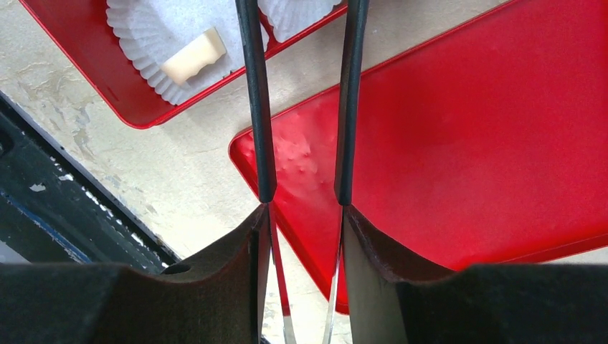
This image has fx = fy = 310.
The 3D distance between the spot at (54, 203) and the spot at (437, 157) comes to 31.0 cm.
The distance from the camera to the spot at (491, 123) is 20.6 cm.
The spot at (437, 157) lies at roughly 22.0 cm from the camera.
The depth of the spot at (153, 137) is 22.8 cm.
